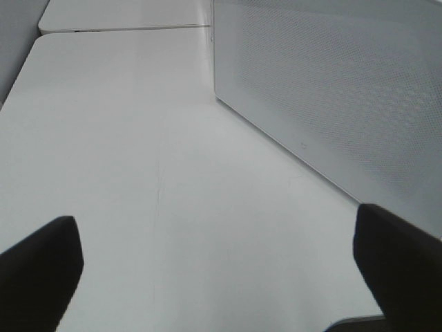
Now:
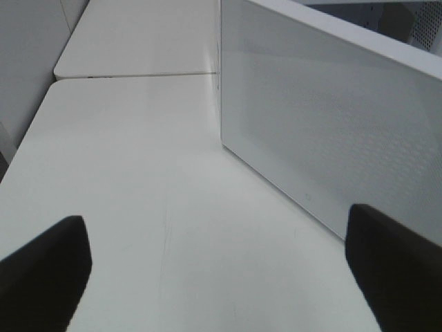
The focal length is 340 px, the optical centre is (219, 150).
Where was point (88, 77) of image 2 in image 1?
[74, 31]
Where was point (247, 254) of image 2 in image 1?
[241, 204]
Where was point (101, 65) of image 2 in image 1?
[88, 18]
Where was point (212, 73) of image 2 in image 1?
[205, 26]
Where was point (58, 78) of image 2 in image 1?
[43, 32]
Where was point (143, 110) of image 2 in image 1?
[134, 64]
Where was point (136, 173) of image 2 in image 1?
[127, 128]
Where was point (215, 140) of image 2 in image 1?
[208, 93]
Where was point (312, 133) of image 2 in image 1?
[308, 76]
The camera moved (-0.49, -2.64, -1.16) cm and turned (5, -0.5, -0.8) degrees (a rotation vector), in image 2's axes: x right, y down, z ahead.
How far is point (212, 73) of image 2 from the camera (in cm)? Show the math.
Match in image 1: (205, 26)
Lens distortion: small
With the camera's turn undone = (205, 26) rotated by (-5, 0.5, 0.8) degrees = (210, 59)
Parallax in y = 59 − 73 = -14 px
Pixels from centre = 59 − 150 = -91 px
Depth = (focal length × move down − pixels from centre × move ahead) ÷ parallax = (340 × (-2.64) − (-91) × (-1.16)) ÷ (-14) = (-897.6 − 105.56) ÷ (-14) = -1003.16 ÷ (-14) = 71.7 cm
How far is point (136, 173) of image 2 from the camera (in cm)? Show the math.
Match in image 1: (127, 128)
Lens distortion: small
With the camera's turn undone = (127, 128) rotated by (-5, 0.5, 0.8) degrees = (130, 156)
Parallax in y = 156 − 173 = -17 px
Pixels from centre = 156 − 150 = 6 px
Depth = (focal length × move down − pixels from centre × move ahead) ÷ parallax = (340 × (-2.64) − 6 × (-1.16)) ÷ (-17) = (-897.6 − (-6.96)) ÷ (-17) = -890.64 ÷ (-17) = 52.4 cm
